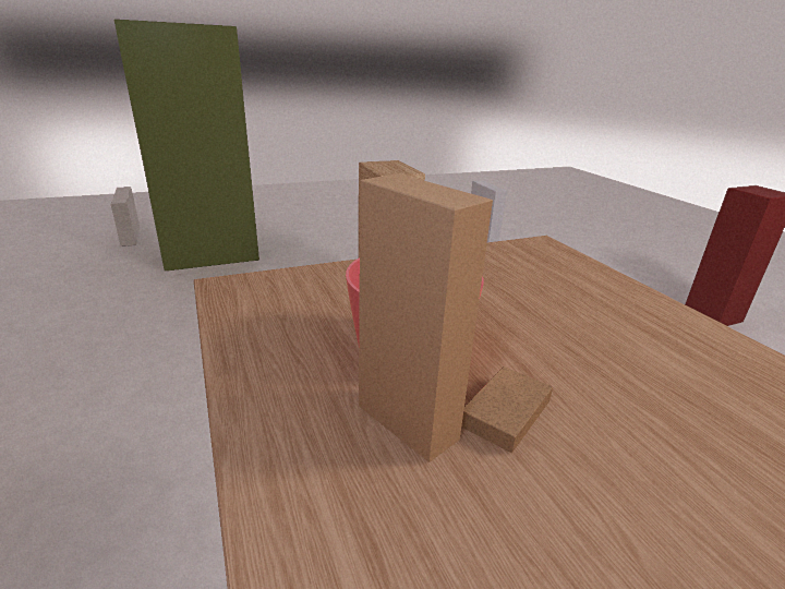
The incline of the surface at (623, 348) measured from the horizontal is 0°.
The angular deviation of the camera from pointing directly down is 63°.
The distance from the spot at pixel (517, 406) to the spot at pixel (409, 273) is 0.20 metres.
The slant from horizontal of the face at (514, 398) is 0°.
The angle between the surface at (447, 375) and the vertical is 0°.
